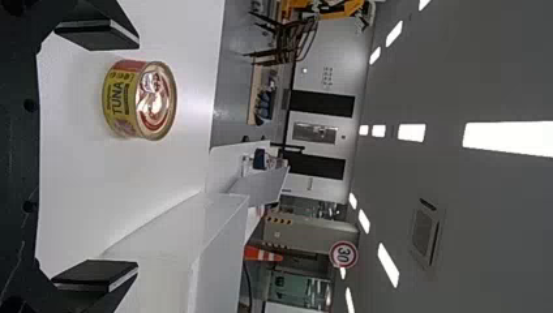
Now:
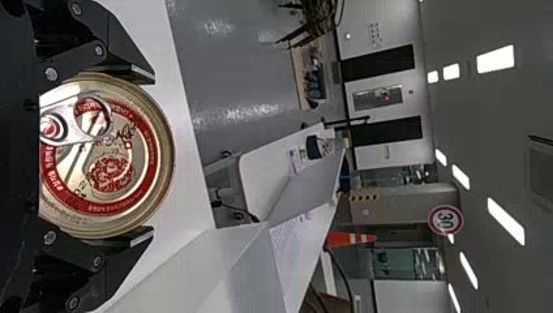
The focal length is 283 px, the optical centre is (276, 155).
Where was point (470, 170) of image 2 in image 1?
[372, 216]
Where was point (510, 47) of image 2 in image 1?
[423, 125]
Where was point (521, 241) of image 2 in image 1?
[394, 284]
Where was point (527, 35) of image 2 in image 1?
[438, 121]
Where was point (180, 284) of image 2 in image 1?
[202, 216]
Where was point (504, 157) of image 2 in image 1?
[399, 211]
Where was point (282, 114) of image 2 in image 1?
[230, 121]
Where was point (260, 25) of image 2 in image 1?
[233, 34]
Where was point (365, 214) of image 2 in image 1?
[277, 236]
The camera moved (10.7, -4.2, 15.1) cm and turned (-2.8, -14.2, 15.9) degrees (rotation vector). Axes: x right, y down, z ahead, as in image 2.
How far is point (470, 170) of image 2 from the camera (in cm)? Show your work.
In image 1: (372, 216)
Lens distortion: small
Corrected for the turn = (372, 216) rotated by (2.8, 14.2, -15.9) degrees = (471, 166)
Parallax in y = 166 − 170 = -4 px, too small to triangulate
Estimated depth ≈ 572.0 cm
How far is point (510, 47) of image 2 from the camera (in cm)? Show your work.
In image 1: (423, 125)
Lens distortion: small
Corrected for the turn = (423, 125) rotated by (2.8, 14.2, -15.9) degrees = (509, 46)
Parallax in x = 509 − 510 = -1 px, too small to triangulate
Estimated depth ≈ 352.5 cm
